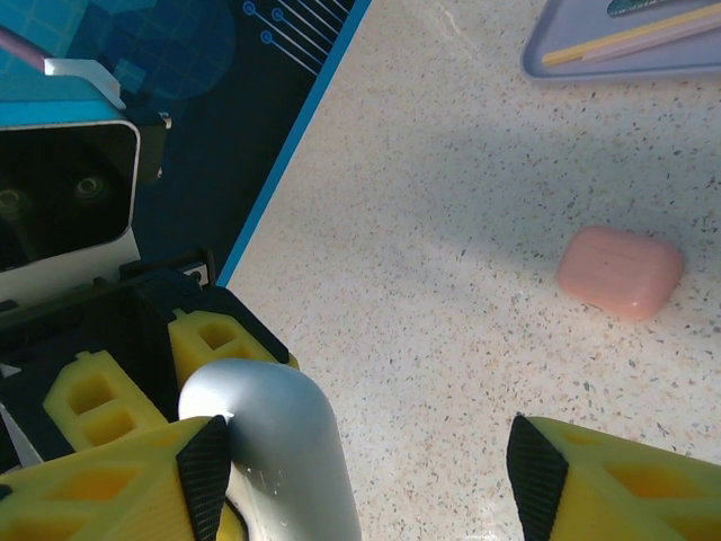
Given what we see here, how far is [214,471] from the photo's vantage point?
0.086 meters

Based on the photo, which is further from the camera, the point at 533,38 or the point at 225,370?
the point at 533,38

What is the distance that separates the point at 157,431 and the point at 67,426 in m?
0.038

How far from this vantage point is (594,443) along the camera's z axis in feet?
0.245

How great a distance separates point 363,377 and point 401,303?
0.071 meters

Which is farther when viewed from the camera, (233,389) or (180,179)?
(180,179)

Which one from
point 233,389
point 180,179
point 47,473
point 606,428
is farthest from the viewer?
point 180,179

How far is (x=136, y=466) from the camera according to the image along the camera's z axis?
0.070 m

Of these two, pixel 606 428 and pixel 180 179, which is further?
pixel 180 179

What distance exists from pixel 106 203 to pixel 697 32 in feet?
1.073

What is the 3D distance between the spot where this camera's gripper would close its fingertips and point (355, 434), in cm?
28.6

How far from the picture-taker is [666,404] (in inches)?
8.43

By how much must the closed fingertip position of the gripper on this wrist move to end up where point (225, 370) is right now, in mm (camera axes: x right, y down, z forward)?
(-33, -13, 8)

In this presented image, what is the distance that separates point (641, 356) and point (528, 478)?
0.608 feet

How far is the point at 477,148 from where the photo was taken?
0.373m

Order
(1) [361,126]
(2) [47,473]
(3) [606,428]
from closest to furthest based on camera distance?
(2) [47,473] → (3) [606,428] → (1) [361,126]

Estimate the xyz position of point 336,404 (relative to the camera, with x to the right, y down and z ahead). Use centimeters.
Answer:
(-2.3, 11.5, 39.3)

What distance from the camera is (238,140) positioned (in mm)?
685

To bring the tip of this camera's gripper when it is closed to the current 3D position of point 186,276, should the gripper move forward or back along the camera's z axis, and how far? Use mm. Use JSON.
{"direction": "forward", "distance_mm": 65}

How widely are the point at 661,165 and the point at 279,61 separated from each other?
0.585 metres

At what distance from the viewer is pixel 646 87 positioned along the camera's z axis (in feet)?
0.914

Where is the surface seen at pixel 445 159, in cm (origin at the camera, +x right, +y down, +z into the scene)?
(7.5, -10.4, 39.8)

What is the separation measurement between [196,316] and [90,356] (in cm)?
3.1

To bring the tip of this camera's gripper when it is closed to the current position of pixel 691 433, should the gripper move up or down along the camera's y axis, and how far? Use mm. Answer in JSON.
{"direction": "down", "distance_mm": 39}

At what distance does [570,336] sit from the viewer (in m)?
0.260

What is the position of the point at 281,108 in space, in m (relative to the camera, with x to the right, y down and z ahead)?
(-0.130, -0.266, 0.703)

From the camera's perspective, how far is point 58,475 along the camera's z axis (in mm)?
67
